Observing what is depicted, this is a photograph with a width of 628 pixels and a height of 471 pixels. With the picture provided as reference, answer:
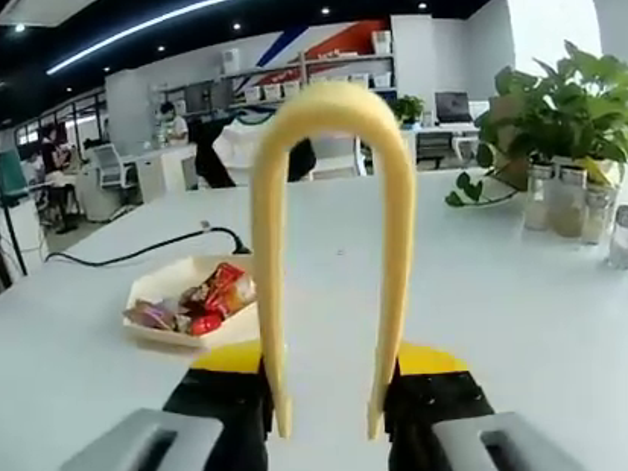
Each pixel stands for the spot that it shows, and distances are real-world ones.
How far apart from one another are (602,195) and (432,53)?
4.655 metres

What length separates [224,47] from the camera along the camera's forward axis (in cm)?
455.3

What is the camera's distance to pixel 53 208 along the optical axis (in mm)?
3330

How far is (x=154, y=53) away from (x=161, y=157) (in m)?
3.011

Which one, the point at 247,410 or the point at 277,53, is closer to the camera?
the point at 247,410

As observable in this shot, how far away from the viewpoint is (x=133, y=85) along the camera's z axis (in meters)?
4.592

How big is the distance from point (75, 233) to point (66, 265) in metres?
3.516

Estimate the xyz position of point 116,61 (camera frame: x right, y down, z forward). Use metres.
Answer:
(-3.680, -3.025, 4.379)

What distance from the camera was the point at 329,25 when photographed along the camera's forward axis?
14.126 feet

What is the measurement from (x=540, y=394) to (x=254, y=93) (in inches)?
203.82

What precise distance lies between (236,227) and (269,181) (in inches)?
26.62

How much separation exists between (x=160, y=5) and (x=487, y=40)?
444.8 centimetres

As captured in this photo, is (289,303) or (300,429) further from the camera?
(289,303)

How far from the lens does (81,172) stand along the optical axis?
320.6cm

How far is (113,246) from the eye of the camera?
65.7cm

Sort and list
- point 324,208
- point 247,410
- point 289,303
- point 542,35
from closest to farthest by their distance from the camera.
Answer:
point 247,410 < point 289,303 < point 324,208 < point 542,35

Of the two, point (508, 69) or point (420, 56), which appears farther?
point (420, 56)

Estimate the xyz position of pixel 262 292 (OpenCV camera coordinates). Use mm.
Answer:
(-10, 12, 63)

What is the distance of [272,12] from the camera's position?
13.201ft

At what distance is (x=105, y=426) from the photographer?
214 millimetres

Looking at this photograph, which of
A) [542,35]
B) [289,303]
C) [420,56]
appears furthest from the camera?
[420,56]

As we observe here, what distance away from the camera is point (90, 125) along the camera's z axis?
183.29 inches

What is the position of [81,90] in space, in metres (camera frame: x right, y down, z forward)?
(-4.488, -2.571, 4.424)
